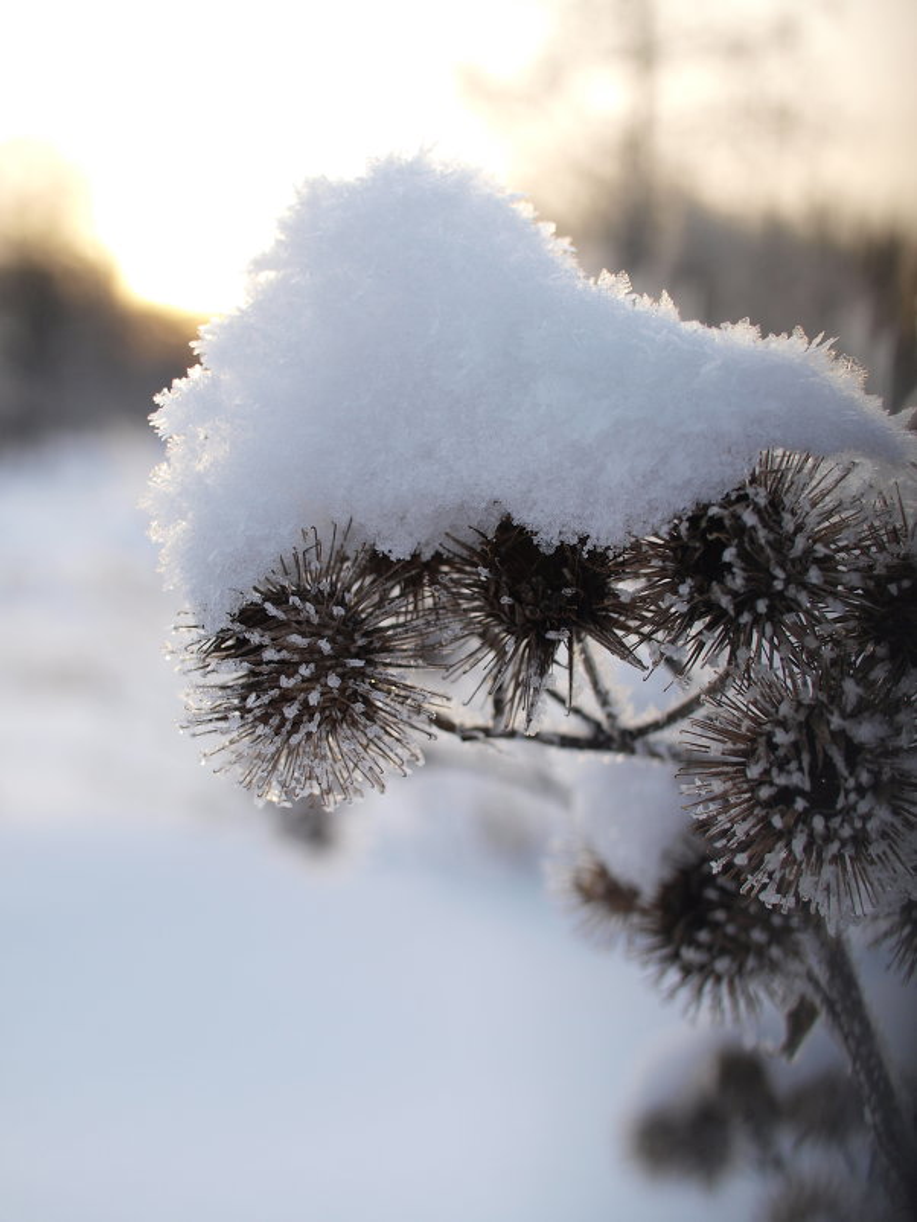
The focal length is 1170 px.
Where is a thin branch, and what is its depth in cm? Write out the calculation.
Pixel: (562, 741)
Endpoints: (431, 722), (684, 756)
Size in pixels = sqrt((684 - 431)^2 + (756 - 722)^2) = 255 px
True size ≈ 3.4 cm
Distance from the camera = focal length * true size / size in pixels = 1170 * 3.4 / 255 = 15.6 cm
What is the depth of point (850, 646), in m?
0.12
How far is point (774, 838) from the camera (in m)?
0.12
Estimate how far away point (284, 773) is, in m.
0.12
